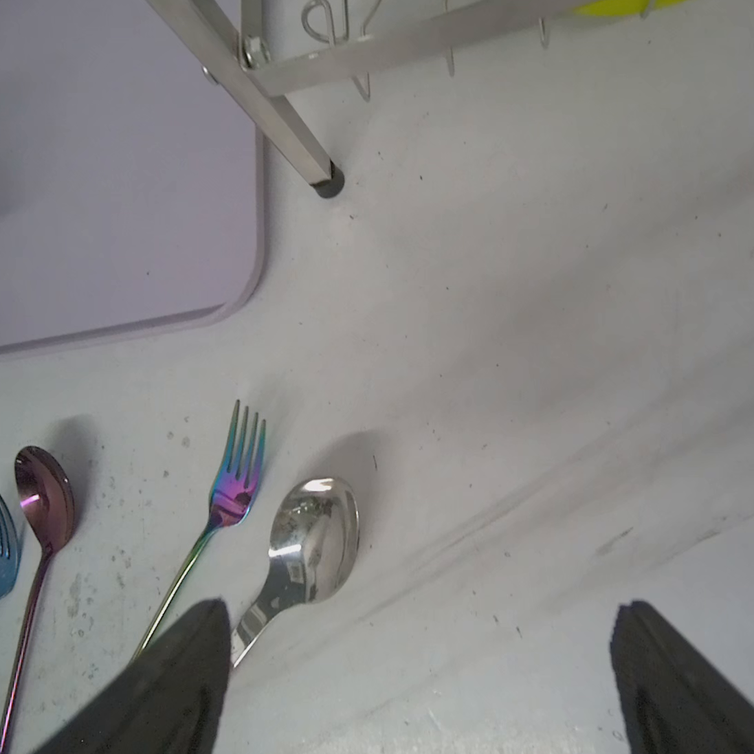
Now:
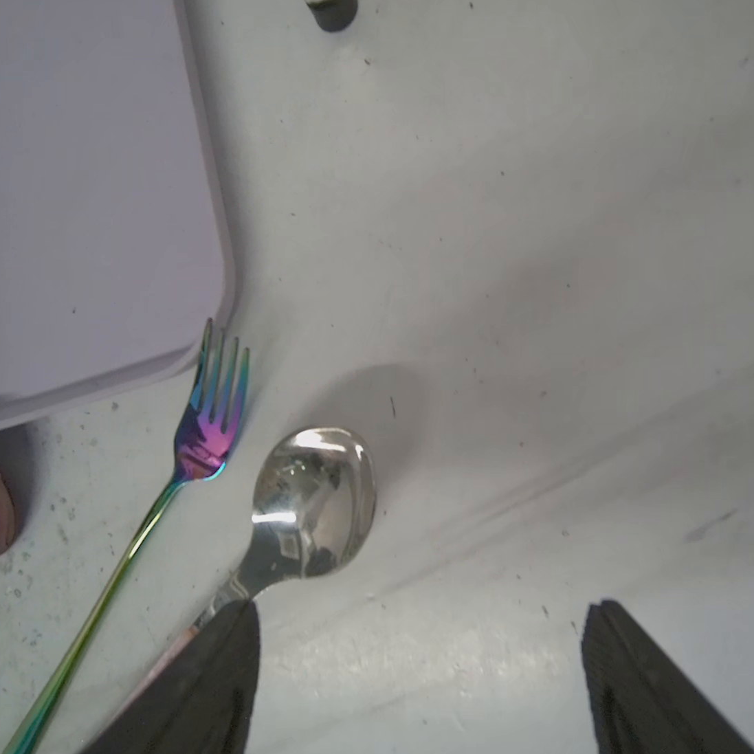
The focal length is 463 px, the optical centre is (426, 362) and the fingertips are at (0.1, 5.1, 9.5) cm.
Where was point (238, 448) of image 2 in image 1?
[258, 498]
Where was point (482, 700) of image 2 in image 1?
[452, 699]
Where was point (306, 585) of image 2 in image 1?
[310, 610]
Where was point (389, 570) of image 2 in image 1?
[374, 593]
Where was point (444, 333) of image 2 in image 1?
[410, 403]
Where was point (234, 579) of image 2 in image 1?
[253, 607]
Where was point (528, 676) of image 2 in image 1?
[487, 676]
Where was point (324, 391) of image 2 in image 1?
[323, 453]
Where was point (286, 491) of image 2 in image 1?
[295, 529]
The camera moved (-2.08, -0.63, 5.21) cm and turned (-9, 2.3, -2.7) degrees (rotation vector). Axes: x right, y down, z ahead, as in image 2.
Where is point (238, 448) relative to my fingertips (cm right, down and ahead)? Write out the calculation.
Same point in image 1: (258, 498)
Lens distortion: small, but non-square pixels can throw off triangulation
Depth by eye ≈ 16.5 cm
Right of the camera ≈ -6.7 cm
Down from the camera ≈ 2.9 cm
Offset = (right, down, depth) − fingertips = (-6.7, 2.9, 16.5) − (0.1, 5.1, 9.5) = (-6.8, -2.2, 7.0) cm
If I closed now, would that point be between the fingertips? no
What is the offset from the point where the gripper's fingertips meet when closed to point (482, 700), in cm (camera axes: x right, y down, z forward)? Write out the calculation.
Same point in image 1: (452, 699)
Lens distortion: small
Without the rotation = (452, 699) rotated by (9, -2.3, 2.7) degrees = (419, 599)
Parallax in y = 599 − 700 = -101 px
Pixels from centre = 599 − 362 = 237 px
Depth = (focal length × move down − pixels from centre × move ahead) ÷ parallax = (463 × (-0.63) − 237 × 5.21) ÷ (-101) = (-291.69 − 1234.77) ÷ (-101) = -1526.46 ÷ (-101) = 15.1 cm
Right of the camera ≈ 1.8 cm
Down from the camera ≈ 10.3 cm
Offset = (right, down, depth) − fingertips = (1.8, 10.3, 15.1) − (0.1, 5.1, 9.5) = (1.7, 5.2, 5.6) cm
If I closed now, would that point be between the fingertips? no
